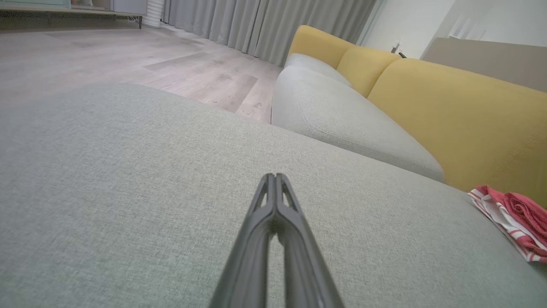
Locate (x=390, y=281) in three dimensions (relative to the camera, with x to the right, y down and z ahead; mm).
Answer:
(106, 107, 185)

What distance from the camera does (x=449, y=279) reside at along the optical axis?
0.207 metres

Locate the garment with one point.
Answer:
(517, 220)

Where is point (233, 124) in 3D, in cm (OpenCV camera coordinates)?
(-6.6, -6.4, 34.9)

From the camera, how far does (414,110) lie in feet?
3.358

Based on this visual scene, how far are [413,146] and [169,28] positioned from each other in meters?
3.493

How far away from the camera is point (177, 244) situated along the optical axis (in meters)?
0.153

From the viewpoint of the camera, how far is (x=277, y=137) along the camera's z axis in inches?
14.08

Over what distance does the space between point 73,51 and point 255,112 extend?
1211 millimetres

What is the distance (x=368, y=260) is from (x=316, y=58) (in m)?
2.829

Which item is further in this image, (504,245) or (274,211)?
(504,245)

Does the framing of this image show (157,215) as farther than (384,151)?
No

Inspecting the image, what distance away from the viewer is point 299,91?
0.883 metres

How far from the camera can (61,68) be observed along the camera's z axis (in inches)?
41.19

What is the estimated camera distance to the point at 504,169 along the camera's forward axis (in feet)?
1.943

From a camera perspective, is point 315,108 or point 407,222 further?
point 315,108

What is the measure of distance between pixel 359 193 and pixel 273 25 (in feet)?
11.804

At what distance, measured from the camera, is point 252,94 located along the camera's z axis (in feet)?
5.680
